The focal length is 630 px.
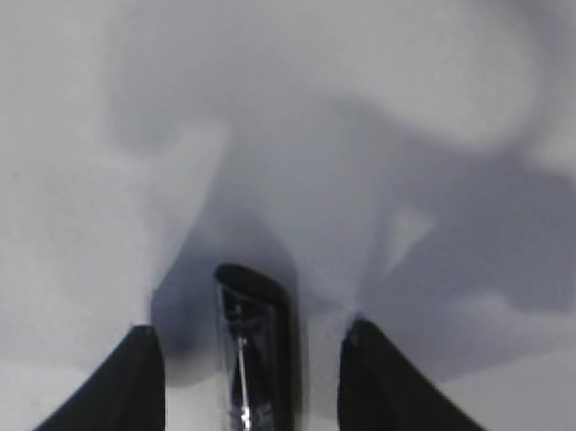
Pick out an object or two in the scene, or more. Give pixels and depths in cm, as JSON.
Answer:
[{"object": "black pen", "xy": [253, 403], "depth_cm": 11.7}]

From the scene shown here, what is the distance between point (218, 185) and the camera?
110 mm

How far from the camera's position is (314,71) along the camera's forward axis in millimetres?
102

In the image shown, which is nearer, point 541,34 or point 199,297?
point 541,34

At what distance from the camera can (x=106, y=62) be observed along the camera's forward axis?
10.4 centimetres

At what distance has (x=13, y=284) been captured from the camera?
121 millimetres

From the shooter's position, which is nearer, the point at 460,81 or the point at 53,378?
the point at 460,81

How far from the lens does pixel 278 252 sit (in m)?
0.11

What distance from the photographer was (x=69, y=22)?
0.335 feet

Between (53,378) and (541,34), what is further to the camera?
(53,378)

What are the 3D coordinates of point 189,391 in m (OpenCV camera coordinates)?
(-0.020, 0.035, 0.126)

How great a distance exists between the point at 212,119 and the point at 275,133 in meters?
0.01

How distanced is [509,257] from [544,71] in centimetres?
3.1

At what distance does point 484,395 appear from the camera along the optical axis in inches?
4.79

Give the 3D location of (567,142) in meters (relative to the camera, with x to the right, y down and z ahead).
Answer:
(0.044, -0.012, 0.104)

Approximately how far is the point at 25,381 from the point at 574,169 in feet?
0.36

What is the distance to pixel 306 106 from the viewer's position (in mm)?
104

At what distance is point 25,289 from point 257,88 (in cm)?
6.0
